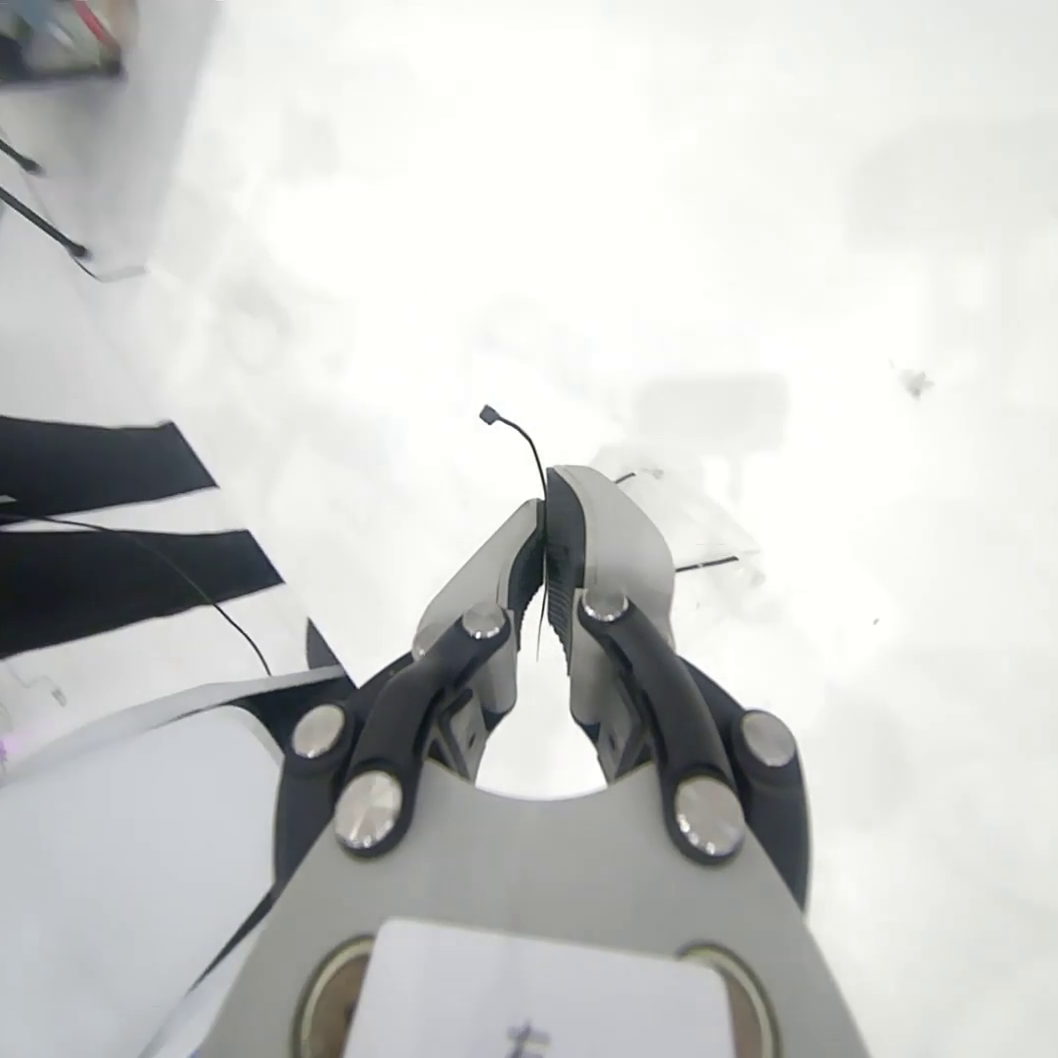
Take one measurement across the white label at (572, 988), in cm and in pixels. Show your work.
Real size ≈ 3.7 cm
Edge pixels: (363, 988), (724, 988)
Size in the image = 724 − 363 = 361 px
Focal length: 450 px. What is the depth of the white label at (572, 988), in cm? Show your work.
Depth = focal length × real size ÷ size in the image = 450 × 3.7 ÷ 361 = 4.6 cm
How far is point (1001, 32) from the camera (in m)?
0.163
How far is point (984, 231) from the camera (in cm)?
17.3
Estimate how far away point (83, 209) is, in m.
1.687
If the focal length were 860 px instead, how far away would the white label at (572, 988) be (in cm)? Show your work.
Depth = focal length × real size ÷ size in the image = 860 × 3.7 ÷ 361 = 8.8 cm
